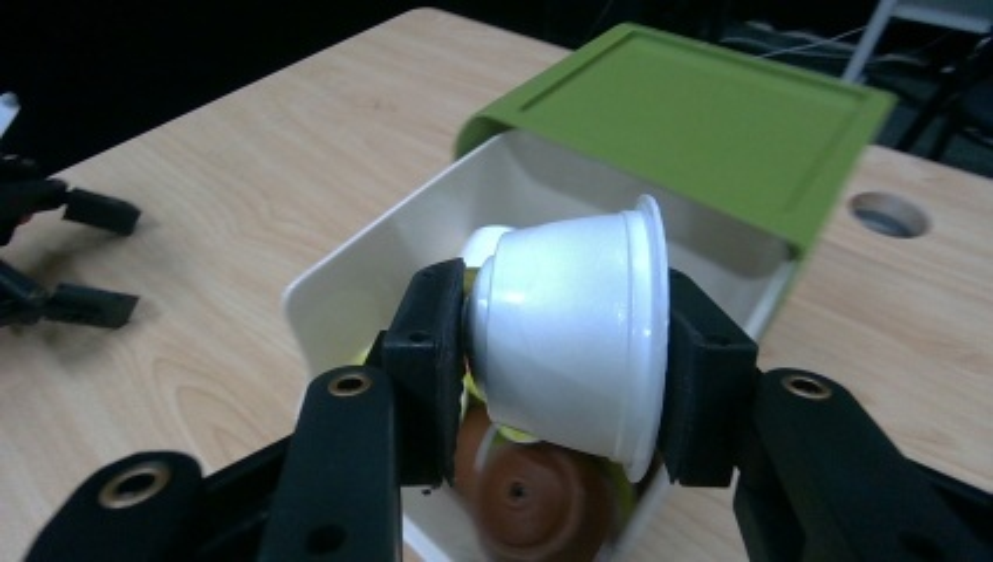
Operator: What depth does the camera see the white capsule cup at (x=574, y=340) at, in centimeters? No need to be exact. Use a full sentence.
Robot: The white capsule cup at (x=574, y=340) lies at roughly 8 centimeters from the camera.
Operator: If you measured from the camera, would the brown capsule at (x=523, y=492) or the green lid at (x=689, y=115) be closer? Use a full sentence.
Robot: Comparing how far the brown capsule at (x=523, y=492) and the green lid at (x=689, y=115) are from the camera, the nearer is the brown capsule.
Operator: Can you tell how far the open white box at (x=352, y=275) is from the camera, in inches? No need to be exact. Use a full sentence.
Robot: Relative to the camera, the open white box at (x=352, y=275) sits at a depth of 8 inches.
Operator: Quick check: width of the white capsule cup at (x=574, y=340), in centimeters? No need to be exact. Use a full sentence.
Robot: The white capsule cup at (x=574, y=340) is roughly 3 centimeters across.
